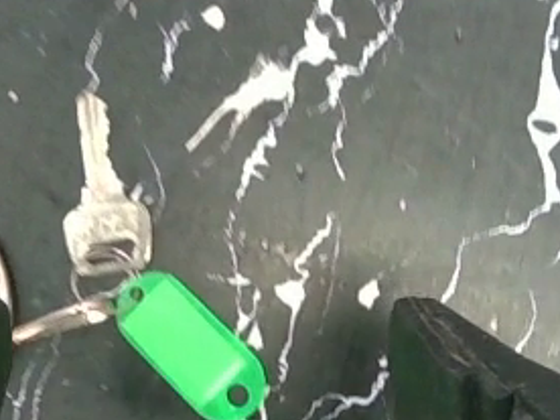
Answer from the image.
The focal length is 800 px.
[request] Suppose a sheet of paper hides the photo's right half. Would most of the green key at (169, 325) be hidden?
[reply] no
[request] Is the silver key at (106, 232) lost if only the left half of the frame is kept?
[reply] no
